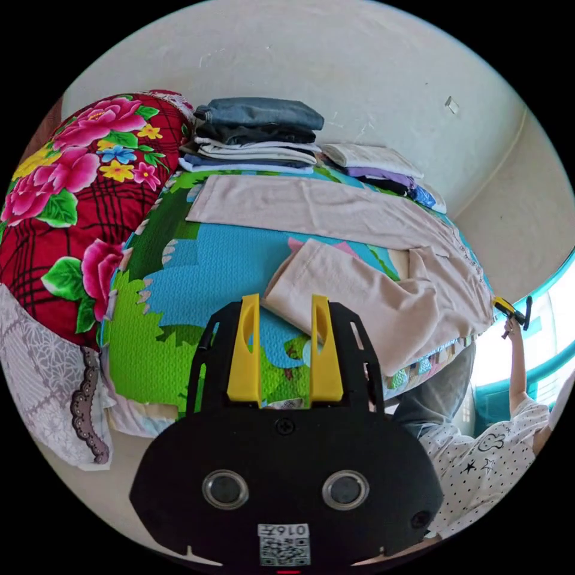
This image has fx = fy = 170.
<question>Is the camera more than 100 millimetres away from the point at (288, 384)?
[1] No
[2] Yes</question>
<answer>2</answer>
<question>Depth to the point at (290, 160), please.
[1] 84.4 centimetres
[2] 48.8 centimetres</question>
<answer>2</answer>
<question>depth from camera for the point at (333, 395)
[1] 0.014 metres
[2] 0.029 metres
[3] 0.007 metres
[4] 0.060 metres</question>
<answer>4</answer>
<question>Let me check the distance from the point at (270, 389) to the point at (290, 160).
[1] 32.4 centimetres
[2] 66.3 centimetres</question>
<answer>2</answer>
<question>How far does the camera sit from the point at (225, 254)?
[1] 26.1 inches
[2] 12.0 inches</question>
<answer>2</answer>
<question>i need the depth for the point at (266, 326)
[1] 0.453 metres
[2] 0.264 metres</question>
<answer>2</answer>
